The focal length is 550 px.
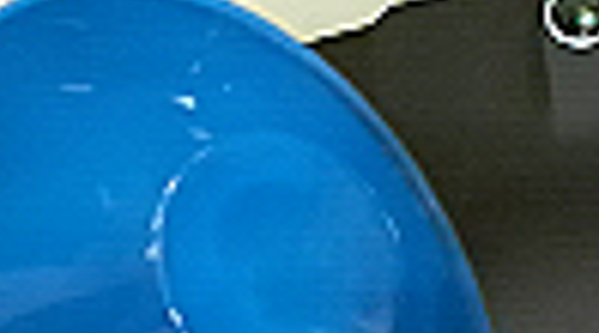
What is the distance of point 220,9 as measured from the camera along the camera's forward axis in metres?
0.136

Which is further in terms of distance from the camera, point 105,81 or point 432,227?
point 105,81

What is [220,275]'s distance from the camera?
19.5 cm

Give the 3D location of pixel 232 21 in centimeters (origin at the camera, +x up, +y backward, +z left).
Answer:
(3.6, -13.7, 1.6)

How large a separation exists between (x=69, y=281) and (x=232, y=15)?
119 mm

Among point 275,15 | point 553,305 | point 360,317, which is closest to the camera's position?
point 360,317

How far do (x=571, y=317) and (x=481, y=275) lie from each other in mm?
68

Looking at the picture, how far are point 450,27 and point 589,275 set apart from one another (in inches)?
8.78

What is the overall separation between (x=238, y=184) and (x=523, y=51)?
311 millimetres

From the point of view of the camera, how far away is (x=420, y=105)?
44.1cm

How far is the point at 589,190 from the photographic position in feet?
1.212

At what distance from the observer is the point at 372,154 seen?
13.9cm

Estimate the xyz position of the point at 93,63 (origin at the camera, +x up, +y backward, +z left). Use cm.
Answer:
(3.1, -17.3, 6.0)

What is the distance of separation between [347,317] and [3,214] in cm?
11.8

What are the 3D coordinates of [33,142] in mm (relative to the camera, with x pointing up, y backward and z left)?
(8, -188, 84)

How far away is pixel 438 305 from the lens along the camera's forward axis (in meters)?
0.131

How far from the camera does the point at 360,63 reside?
52.0 centimetres

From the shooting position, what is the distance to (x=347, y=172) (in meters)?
0.157

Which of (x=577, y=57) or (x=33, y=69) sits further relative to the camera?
(x=577, y=57)

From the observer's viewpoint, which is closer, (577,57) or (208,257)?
(208,257)

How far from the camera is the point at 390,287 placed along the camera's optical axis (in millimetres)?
154

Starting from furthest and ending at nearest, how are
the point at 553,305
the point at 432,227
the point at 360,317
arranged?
the point at 553,305 > the point at 360,317 > the point at 432,227

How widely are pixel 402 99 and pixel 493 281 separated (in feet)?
0.535
